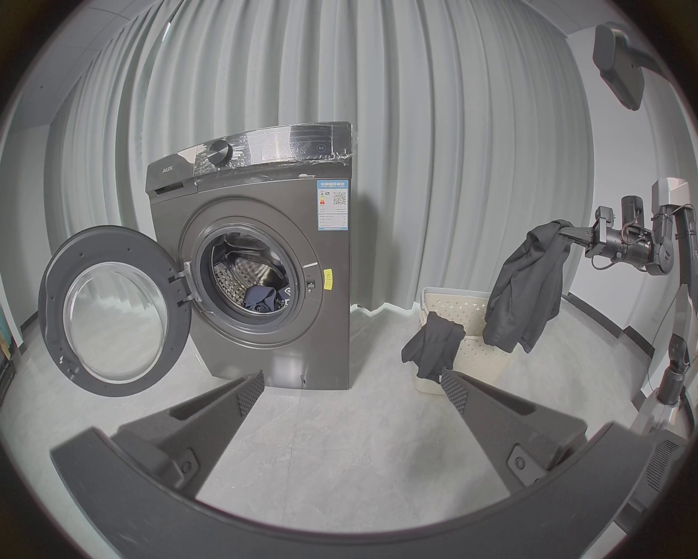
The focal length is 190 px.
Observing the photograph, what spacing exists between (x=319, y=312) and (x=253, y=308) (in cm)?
28.4

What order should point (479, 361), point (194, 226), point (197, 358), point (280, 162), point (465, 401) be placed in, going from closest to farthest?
point (465, 401) < point (280, 162) < point (194, 226) < point (479, 361) < point (197, 358)

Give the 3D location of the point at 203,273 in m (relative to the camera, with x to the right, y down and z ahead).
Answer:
(-0.444, -0.015, 0.489)

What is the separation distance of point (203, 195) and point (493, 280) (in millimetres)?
1611

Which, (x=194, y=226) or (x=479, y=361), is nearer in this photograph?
(x=194, y=226)

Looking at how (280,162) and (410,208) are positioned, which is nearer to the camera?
(280,162)

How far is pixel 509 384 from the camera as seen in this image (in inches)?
24.43

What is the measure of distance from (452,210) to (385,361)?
0.879 meters

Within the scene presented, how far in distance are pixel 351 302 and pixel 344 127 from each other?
102.8 centimetres

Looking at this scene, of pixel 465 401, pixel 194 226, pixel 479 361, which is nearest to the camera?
pixel 465 401

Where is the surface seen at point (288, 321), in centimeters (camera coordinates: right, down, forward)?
(-18.0, 12.8, 53.4)

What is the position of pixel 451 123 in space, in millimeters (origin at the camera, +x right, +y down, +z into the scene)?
(540, -818, 747)

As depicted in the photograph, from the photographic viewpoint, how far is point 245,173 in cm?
36.2

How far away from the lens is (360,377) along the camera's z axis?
29.55 inches

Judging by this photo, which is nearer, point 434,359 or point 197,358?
point 434,359

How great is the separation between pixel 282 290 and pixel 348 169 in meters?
0.517

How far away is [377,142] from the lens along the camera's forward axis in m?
0.804

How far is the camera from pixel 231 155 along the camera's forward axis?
1.120 feet

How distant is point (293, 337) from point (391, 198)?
0.845 m

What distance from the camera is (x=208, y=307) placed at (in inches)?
20.64

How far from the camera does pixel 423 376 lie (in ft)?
1.793

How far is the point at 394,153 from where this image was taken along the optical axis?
34.34 inches

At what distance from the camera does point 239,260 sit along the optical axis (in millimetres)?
786
